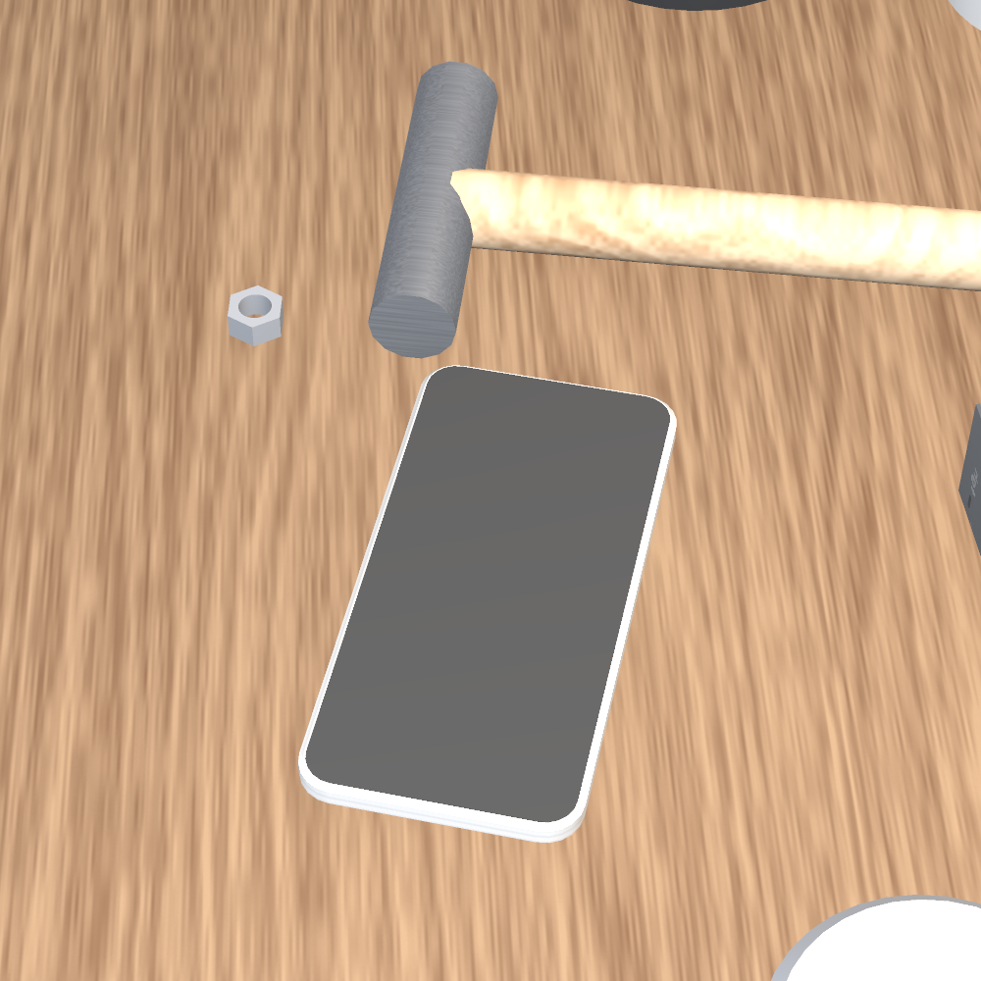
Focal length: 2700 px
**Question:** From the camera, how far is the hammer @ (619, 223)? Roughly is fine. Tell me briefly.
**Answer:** Looks like 84 centimeters.

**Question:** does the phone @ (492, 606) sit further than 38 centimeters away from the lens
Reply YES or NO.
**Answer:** YES

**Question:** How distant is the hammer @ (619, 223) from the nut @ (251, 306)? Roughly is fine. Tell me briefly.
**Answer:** Straight line: 12 centimeters.

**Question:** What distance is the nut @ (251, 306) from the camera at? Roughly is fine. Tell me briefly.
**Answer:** The nut @ (251, 306) sits about 84 centimeters away.

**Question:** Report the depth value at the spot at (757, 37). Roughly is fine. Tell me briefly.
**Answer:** The depth is 93 centimeters.

